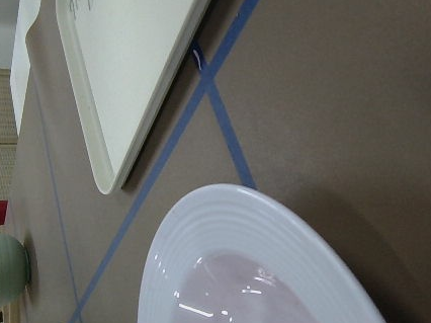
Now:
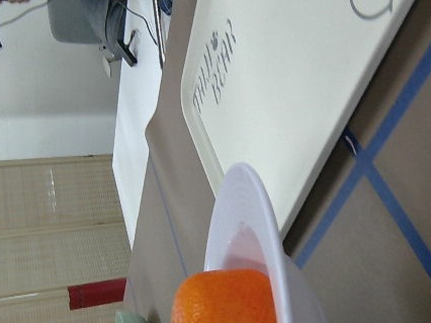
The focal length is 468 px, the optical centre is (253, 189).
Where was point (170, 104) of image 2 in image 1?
[49, 8]
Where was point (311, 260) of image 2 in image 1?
[157, 182]
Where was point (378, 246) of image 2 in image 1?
[210, 168]
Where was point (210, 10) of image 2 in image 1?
out of view
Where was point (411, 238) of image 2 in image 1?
[236, 160]
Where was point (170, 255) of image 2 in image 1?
[44, 176]
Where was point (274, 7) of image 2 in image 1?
out of view
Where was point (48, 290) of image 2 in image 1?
out of view
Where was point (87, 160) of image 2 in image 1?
out of view
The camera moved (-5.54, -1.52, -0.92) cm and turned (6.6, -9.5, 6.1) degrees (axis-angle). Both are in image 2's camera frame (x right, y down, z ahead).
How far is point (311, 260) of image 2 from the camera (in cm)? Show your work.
Match in image 1: (157, 182)
Lens distortion: small
With the camera's turn undone = (157, 182) rotated by (-6.6, 9.5, -6.1) degrees = (238, 242)
Disparity in x = 238 − 311 = -73 px
Pixels from centre = 238 − 253 = -15 px
Depth = (focal length × move right − pixels from centre × move ahead) ÷ disparity = (468 × (-5.54) − (-15) × (-0.92)) ÷ (-73) = (-2592.72 − 13.8) ÷ (-73) = -2606.52 ÷ (-73) = 35.7 cm
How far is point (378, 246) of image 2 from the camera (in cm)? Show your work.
Match in image 1: (210, 168)
Lens distortion: small
With the camera's turn undone = (210, 168) rotated by (-6.6, 9.5, -6.1) degrees = (289, 223)
Disparity in x = 289 − 378 = -89 px
Pixels from centre = 289 − 253 = 36 px
Depth = (focal length × move right − pixels from centre × move ahead) ÷ disparity = (468 × (-5.54) − 36 × (-0.92)) ÷ (-89) = (-2592.72 − (-33.12)) ÷ (-89) = -2559.6 ÷ (-89) = 28.8 cm
